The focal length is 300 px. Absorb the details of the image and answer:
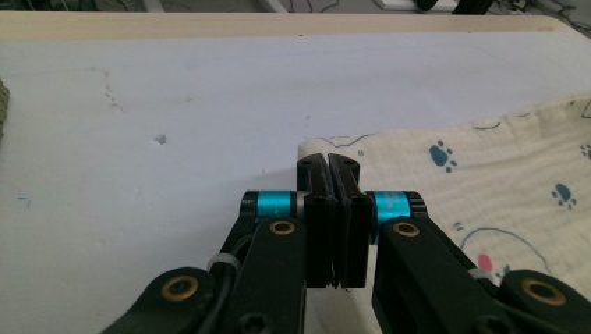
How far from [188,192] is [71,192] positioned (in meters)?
0.048

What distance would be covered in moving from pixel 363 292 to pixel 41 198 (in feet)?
0.451

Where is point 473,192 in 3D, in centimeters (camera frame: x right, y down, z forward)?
(10.3, 1.5, 17.5)

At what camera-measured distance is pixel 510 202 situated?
0.580ft

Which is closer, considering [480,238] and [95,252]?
[95,252]

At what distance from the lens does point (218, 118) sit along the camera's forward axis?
17.3cm

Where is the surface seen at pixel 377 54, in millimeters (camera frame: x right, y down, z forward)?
(69, -95, 254)

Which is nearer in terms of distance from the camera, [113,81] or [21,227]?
[21,227]

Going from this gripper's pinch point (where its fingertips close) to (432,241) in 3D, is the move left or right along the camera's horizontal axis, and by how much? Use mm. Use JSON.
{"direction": "right", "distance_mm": 21}

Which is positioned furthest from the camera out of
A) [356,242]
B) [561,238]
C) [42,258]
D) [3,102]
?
[561,238]

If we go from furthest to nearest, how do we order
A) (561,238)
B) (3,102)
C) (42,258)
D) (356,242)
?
(561,238) > (3,102) > (42,258) > (356,242)

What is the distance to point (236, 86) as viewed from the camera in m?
0.193

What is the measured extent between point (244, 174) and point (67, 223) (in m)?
0.076

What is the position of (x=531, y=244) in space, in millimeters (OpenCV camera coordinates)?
(127, 42, 162)

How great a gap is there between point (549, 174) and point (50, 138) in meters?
0.289

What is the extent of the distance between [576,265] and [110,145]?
0.248 metres

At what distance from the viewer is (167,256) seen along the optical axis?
0.397ft

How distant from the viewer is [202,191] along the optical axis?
14.2 cm

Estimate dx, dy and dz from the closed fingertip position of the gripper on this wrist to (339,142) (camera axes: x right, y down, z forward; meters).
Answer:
(0.015, -0.021, 0.060)

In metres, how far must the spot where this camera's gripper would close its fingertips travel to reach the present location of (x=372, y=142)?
0.074

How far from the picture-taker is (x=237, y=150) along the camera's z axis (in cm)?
16.2

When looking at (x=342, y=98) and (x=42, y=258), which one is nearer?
(x=42, y=258)

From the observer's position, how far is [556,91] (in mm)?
281

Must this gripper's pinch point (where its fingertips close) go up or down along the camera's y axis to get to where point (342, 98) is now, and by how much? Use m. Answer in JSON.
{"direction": "up", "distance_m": 0.055}

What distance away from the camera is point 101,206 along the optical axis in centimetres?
12.8

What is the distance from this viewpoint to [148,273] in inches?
4.56

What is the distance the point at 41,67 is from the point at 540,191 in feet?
1.002
